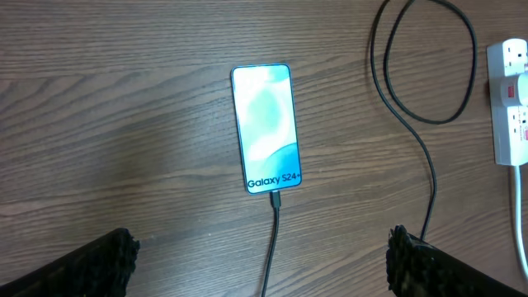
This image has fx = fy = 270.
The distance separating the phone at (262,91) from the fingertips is 0.259 m.
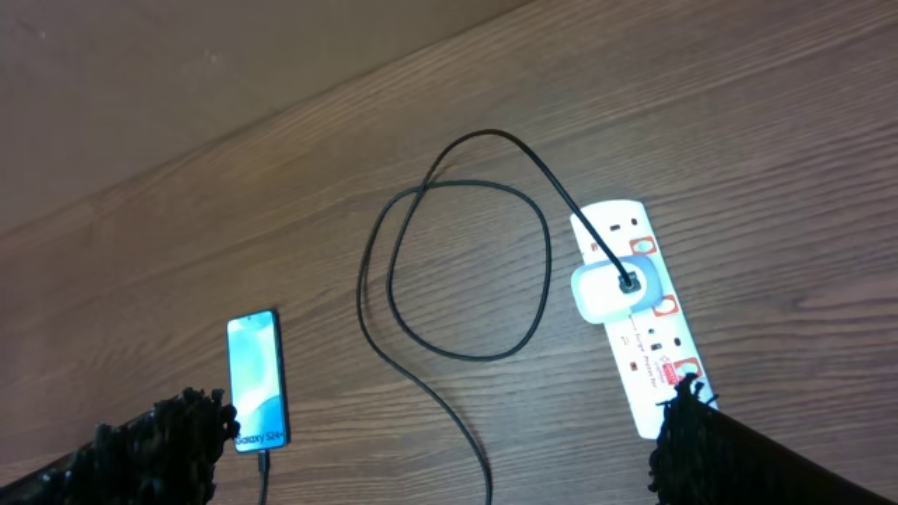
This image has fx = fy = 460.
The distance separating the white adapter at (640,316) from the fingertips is 0.339 m.
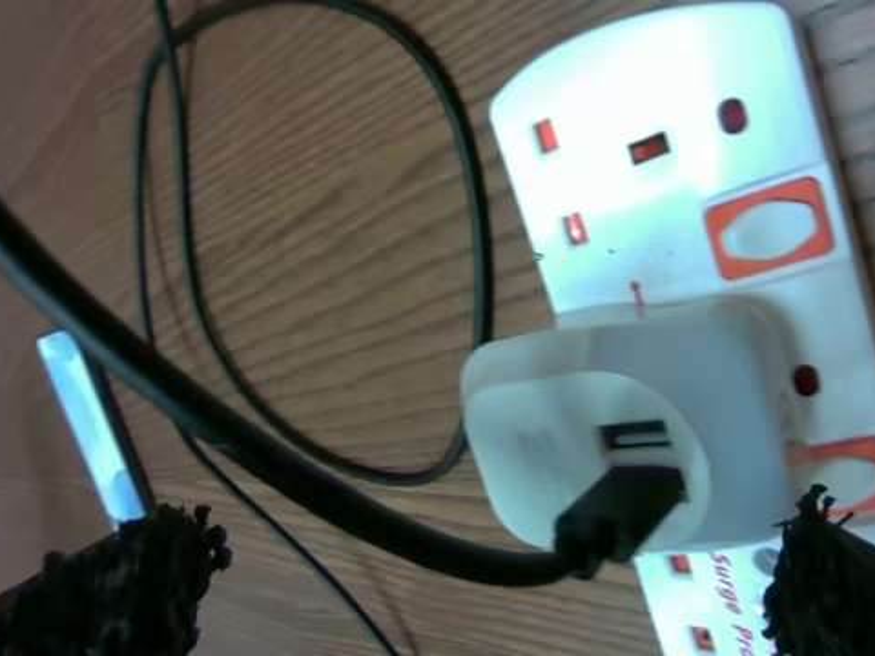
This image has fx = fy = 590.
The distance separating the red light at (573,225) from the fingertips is 0.074 m.
